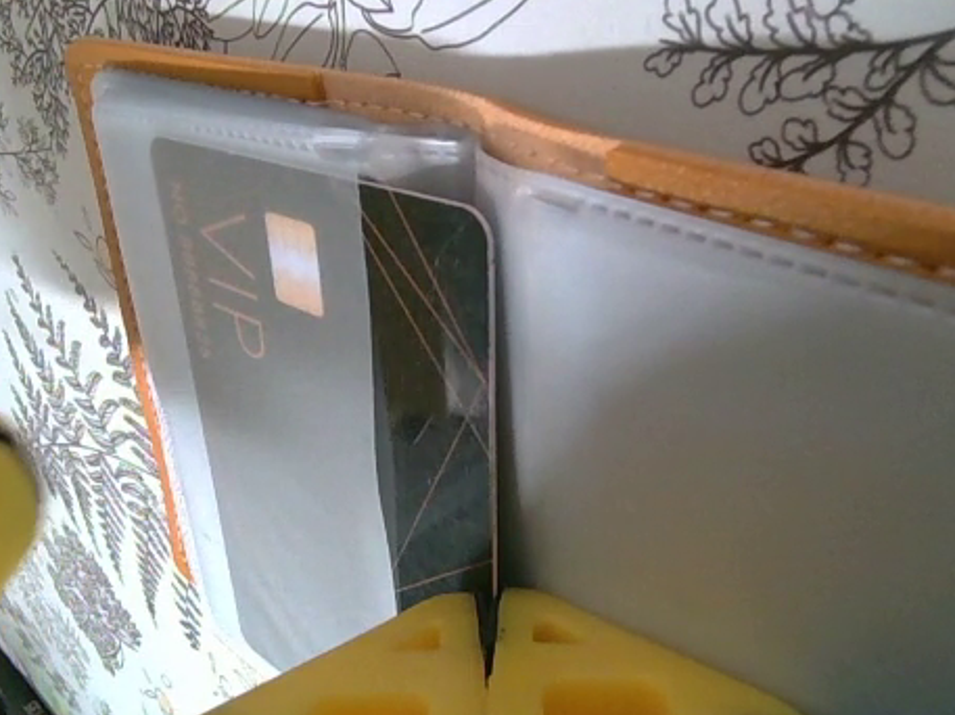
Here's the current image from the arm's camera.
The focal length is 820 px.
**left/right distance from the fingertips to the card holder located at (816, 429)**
Right: 2.4 cm.

